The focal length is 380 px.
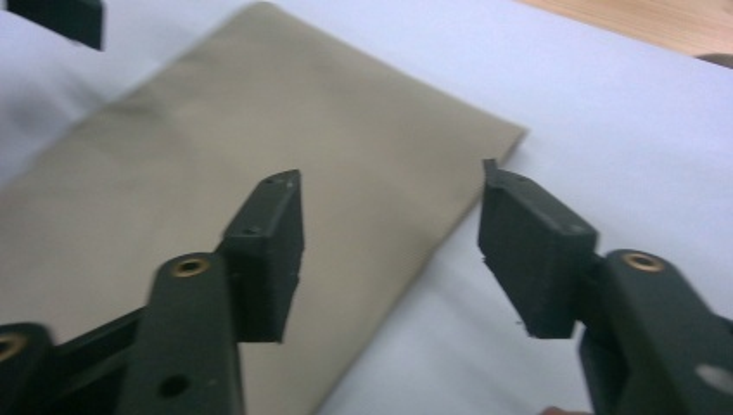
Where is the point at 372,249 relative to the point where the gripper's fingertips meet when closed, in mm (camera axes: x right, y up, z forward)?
(-6, -10, 37)

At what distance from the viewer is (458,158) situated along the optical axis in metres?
0.165

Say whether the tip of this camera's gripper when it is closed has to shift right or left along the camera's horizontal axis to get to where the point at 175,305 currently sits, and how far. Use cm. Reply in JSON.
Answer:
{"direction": "left", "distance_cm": 4.0}

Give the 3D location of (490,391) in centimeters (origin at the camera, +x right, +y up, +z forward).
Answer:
(4.0, -5.9, 12.0)

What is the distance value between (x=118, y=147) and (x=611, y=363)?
22.8 centimetres

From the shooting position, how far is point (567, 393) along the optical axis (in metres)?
0.117

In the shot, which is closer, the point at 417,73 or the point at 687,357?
the point at 687,357

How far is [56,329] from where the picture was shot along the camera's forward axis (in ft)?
0.491

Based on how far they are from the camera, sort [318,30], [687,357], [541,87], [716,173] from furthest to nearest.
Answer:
[318,30], [541,87], [716,173], [687,357]

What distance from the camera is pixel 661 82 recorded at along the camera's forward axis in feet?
0.574

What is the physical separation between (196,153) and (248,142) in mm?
27

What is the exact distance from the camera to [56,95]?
0.232 metres

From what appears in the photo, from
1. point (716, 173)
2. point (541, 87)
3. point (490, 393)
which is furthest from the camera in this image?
point (541, 87)

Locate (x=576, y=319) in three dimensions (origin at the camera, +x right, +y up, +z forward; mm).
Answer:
(43, -23, 76)

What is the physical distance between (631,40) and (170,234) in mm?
245

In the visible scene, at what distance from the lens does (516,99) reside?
0.592 feet

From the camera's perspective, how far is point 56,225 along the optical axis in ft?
0.582

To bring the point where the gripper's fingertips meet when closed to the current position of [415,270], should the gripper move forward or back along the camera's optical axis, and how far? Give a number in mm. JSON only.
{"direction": "forward", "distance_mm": 31}

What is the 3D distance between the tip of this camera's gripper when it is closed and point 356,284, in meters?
0.041

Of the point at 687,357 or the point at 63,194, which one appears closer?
the point at 687,357

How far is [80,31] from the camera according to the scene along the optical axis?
176 mm

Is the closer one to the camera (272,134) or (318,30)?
(272,134)

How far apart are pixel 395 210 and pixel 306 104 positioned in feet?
0.254

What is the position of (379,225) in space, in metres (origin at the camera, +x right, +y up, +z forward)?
(0.006, -0.008, 0.154)

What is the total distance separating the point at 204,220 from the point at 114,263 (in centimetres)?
4.2

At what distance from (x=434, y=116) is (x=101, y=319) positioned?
0.166 meters

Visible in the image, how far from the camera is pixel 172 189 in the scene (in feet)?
0.585
